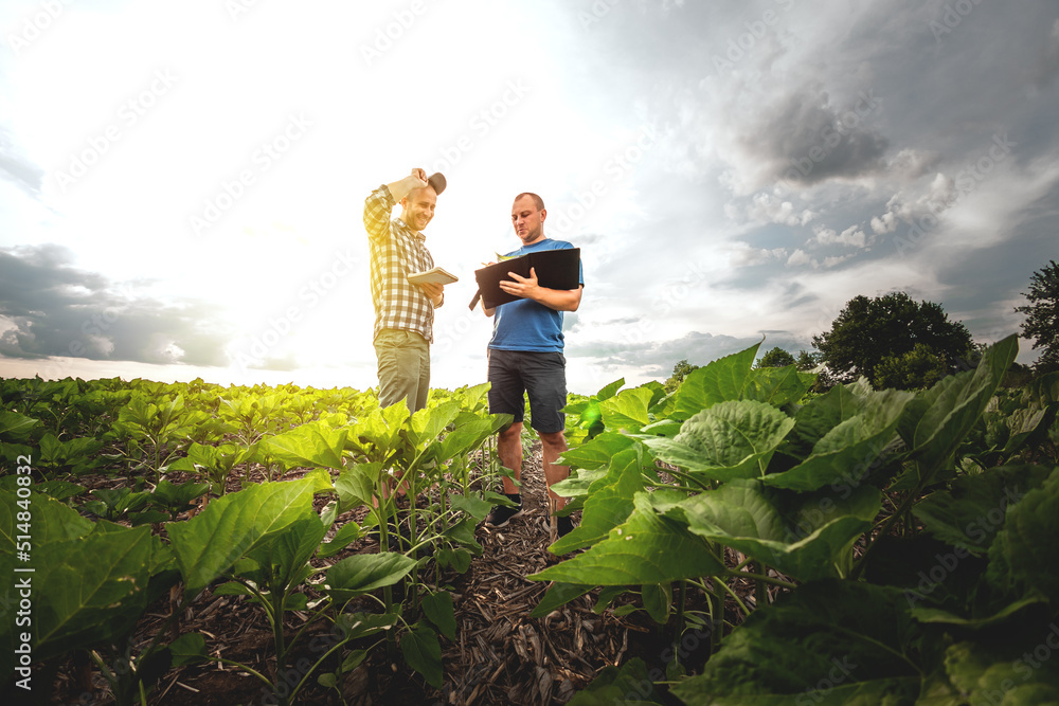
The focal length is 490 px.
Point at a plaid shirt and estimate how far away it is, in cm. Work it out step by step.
Position in the image: (396, 269)
Opposite edges: (379, 186), (410, 330)
Span in the image = √((410 - 379)² + (330 - 186)²) = 147 px
True span ≈ 77.8 cm
Distance = focal length · true span / span in the image = 490 · 77.8 / 147 = 259.3 cm
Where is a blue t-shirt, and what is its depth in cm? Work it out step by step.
Position in the image: (531, 314)
Opposite edges: (519, 349), (555, 240)
Span in the image = √((555 - 519)² + (349 - 240)²) = 115 px
True span ≈ 57.9 cm
Distance = focal length · true span / span in the image = 490 · 57.9 / 115 = 246.7 cm
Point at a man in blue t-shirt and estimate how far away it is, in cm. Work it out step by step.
Position in the image: (530, 362)
Opposite edges: (533, 194), (558, 533)
Span in the image = √((558 - 533)² + (533 - 194)²) = 340 px
True span ≈ 170.5 cm
Distance = focal length · true span / span in the image = 490 · 170.5 / 340 = 245.7 cm
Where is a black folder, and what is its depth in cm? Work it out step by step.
Position in the image: (520, 266)
Opposite edges: (478, 287), (580, 260)
Span in the image = √((580 - 478)² + (287 - 260)²) = 106 px
True span ≈ 50.2 cm
Distance = focal length · true span / span in the image = 490 · 50.2 / 106 = 232.1 cm
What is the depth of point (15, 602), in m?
0.751
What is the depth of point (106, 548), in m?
0.780
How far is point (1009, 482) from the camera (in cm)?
77.7
